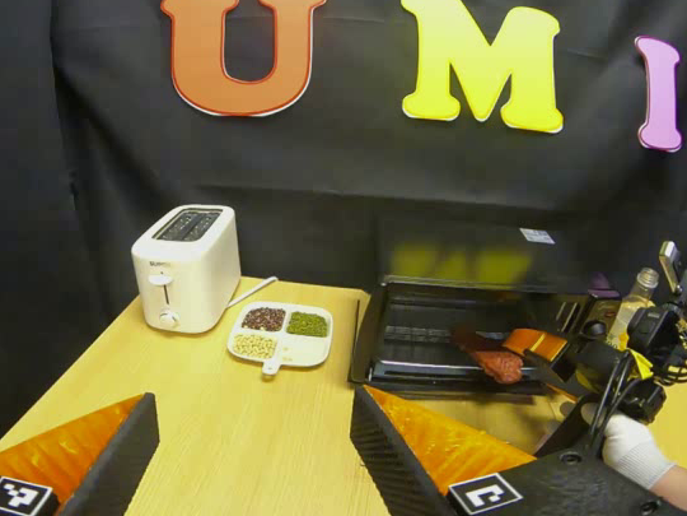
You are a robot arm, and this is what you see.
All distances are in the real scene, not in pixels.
Between the spot at (524, 251) and the spot at (588, 343), the distance is 16.5 cm.
Of the spot at (524, 251) and the spot at (588, 343), nearest the camera position is the spot at (588, 343).
The spot at (47, 187) has a depth from the camera of 59.7 cm.
The spot at (54, 301) and the spot at (397, 103) are 80.7 cm apart.
The camera sees the spot at (54, 301) at a depth of 67.8 cm.
